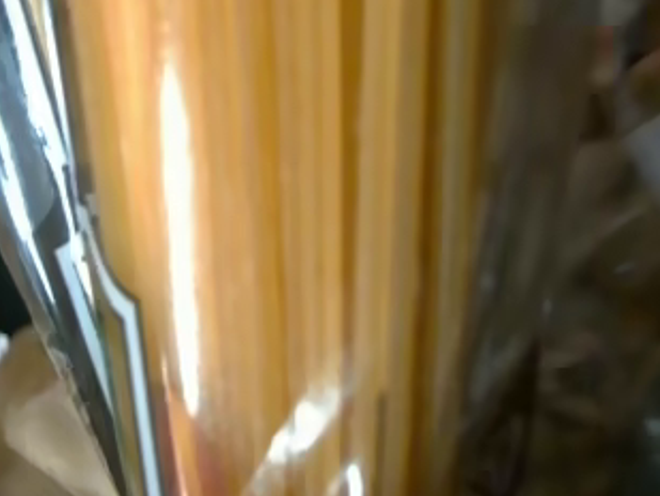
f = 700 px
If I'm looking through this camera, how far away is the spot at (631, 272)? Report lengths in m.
Around 0.175m.

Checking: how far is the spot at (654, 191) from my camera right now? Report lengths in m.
That's 0.171m.

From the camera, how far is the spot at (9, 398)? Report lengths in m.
The camera is 0.192m from the spot at (9, 398).

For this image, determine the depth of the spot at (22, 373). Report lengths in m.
It's about 0.193m away.

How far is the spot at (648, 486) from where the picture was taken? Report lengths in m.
Roughly 0.177m from the viewpoint.

